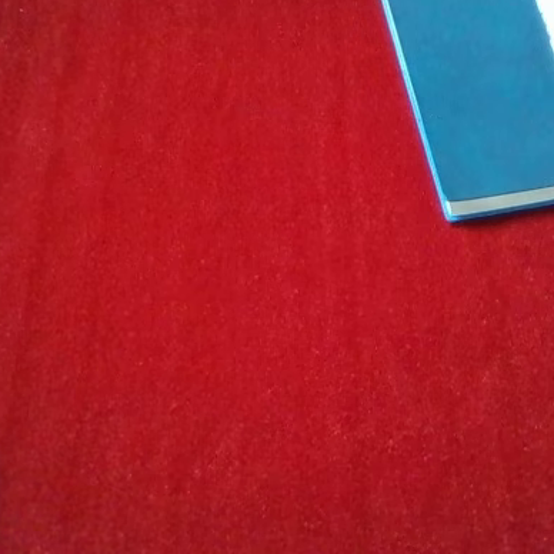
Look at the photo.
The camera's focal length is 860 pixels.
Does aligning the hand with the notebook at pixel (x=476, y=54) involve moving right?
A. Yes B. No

A.

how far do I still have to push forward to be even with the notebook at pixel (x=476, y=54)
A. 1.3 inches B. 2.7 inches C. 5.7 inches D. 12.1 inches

D.

